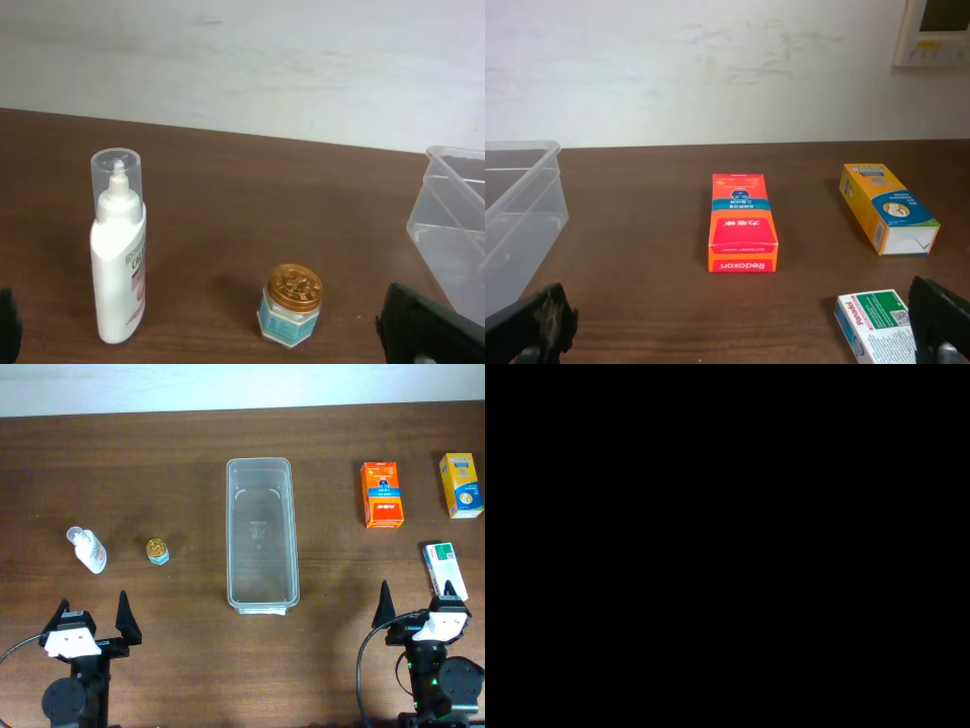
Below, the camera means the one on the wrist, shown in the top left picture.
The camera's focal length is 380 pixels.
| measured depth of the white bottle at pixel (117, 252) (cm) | 22 |
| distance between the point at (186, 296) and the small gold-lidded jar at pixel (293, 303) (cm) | 10 |
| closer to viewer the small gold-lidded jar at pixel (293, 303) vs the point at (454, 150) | small gold-lidded jar at pixel (293, 303) |
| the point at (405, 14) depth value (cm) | 55 |
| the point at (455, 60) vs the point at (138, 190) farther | point at (455, 60) |
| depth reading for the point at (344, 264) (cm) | 38 |
